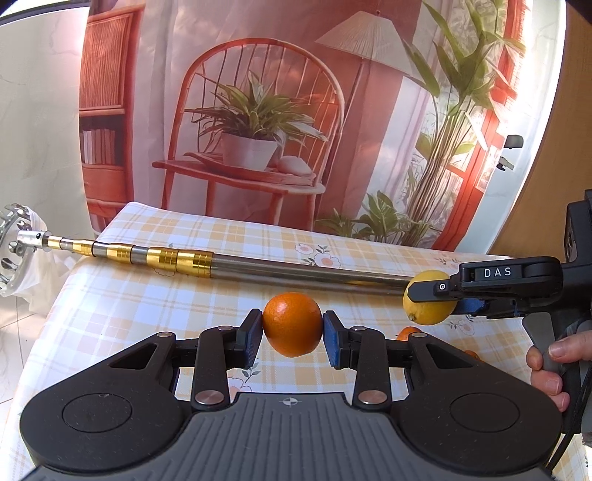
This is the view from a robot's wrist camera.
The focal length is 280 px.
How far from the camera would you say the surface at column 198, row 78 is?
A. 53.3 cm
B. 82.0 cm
A.
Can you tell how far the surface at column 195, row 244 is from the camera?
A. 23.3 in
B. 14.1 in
B.
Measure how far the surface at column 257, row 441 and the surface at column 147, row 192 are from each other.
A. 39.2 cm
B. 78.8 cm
B.
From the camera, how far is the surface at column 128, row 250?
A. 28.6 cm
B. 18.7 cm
A.
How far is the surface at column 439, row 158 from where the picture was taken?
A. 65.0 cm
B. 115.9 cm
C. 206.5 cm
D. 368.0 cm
A.
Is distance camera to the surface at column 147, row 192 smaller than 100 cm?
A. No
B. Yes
B.
